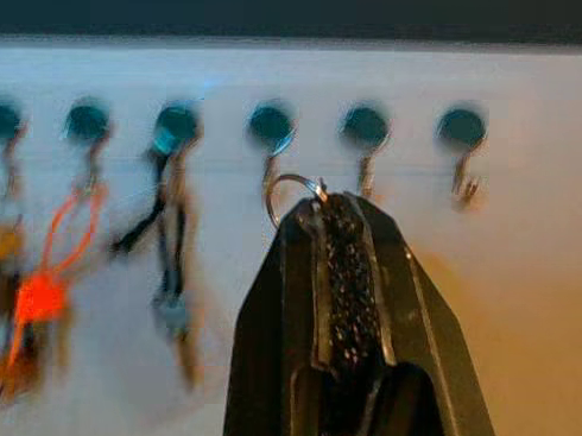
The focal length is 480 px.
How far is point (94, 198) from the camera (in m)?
0.22
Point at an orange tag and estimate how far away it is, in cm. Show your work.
Position in the image: (40, 298)
Endpoints: (40, 271), (40, 321)
Span in pixels = 321 − 271 = 50 px
Actual span ≈ 2.3 cm
Depth = focal length × actual span / span in pixels = 480 × 2.3 / 50 = 22.1 cm
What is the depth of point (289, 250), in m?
0.09
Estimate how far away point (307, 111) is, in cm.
20.7
